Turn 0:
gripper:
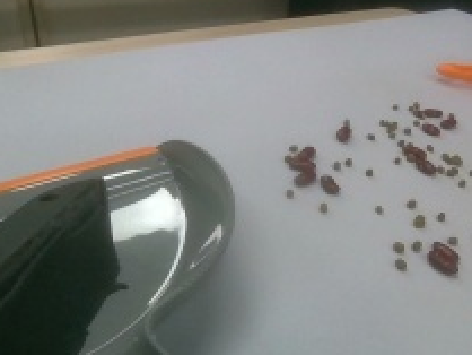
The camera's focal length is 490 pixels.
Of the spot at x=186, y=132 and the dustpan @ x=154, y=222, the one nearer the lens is the dustpan @ x=154, y=222.
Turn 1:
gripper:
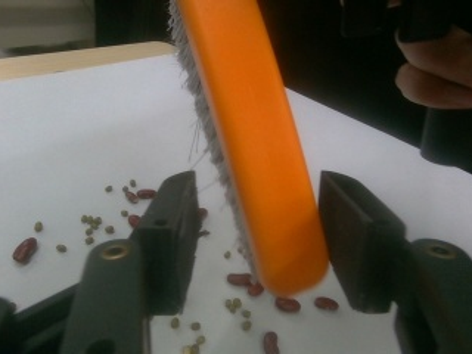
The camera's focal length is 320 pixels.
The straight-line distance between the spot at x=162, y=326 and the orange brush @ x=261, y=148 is 5 inches.
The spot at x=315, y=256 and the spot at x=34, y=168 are 9 inches apart.
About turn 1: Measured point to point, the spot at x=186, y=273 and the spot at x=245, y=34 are 3 inches apart.
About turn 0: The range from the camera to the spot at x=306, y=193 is 11 inches.
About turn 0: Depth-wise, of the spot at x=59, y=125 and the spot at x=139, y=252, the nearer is the spot at x=139, y=252.
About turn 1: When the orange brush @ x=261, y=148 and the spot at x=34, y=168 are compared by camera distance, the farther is the spot at x=34, y=168.
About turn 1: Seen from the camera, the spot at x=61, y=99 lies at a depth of 13 inches.
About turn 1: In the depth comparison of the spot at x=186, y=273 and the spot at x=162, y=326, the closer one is the spot at x=186, y=273.
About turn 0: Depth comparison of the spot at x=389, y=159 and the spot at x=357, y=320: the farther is the spot at x=389, y=159.
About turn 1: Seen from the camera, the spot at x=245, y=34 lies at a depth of 4 inches.
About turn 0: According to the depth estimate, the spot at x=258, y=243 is 9 inches from the camera.
